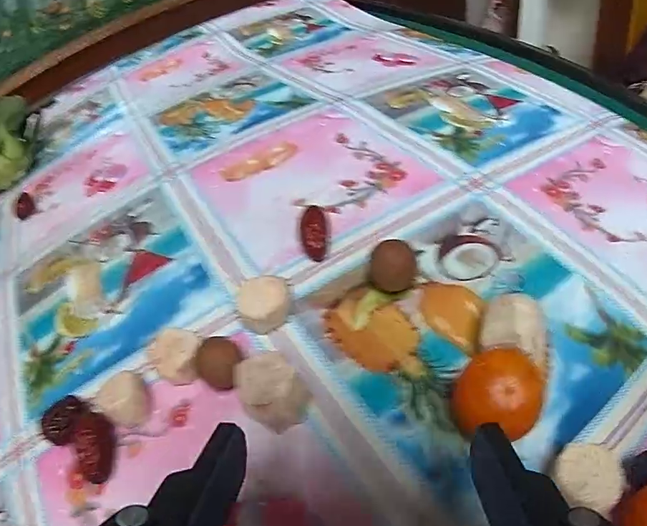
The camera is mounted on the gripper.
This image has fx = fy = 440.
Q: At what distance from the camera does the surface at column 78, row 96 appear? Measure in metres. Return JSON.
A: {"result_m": 0.478}
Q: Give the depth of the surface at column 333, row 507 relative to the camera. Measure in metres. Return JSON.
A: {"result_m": 0.134}
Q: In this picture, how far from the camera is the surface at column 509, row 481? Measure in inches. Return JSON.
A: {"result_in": 3.2}
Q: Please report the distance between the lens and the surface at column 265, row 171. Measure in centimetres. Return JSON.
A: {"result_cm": 28.4}
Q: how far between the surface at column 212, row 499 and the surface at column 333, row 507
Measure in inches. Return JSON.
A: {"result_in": 2.6}
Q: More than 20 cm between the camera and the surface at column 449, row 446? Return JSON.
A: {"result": false}
